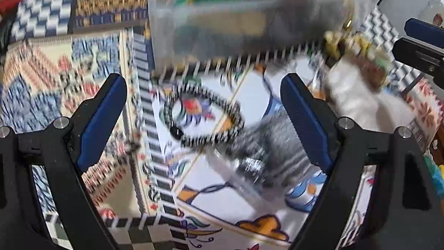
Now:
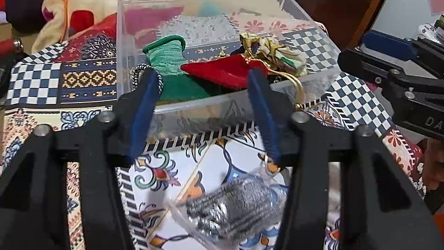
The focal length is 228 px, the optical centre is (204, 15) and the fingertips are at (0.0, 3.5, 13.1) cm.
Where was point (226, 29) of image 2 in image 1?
out of view
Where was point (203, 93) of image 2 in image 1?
out of view
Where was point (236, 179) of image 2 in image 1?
[279, 111]
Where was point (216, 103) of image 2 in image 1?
[261, 8]
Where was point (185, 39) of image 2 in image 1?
out of view
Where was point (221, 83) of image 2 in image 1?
out of view
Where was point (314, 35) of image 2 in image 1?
out of view
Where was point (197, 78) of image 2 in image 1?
out of view
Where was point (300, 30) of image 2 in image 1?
out of view
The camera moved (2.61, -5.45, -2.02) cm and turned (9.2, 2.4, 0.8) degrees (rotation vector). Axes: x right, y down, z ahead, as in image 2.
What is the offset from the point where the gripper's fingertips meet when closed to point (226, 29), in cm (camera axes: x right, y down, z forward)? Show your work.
Match in image 1: out of view, so can't triangulate
Depth by eye ≈ 34.9 cm
Right of the camera = (x − centre x) × depth / focal length = (226 − 204) × 34.9 / 228 = 3.4 cm
Down from the camera = (y − centre y) × depth / focal length = (29 − 15) × 34.9 / 228 = 2.1 cm
Offset = (right, down, depth) − fingertips = (3.4, 2.1, 34.9) − (0.0, 3.5, 13.1) = (3.4, -1.4, 21.8) cm
Would the fingertips close on that exact spot? no
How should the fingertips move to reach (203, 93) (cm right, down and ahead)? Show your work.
Match in image 1: out of view, so can't triangulate
Depth by eye ≈ 20.5 cm
Right of the camera ≈ -0.1 cm
Down from the camera ≈ 7.3 cm
Offset = (right, down, depth) − fingertips = (-0.1, 7.3, 20.5) − (0.0, 3.5, 13.1) = (-0.1, 3.8, 7.4) cm
Would the fingertips close on that exact spot? no
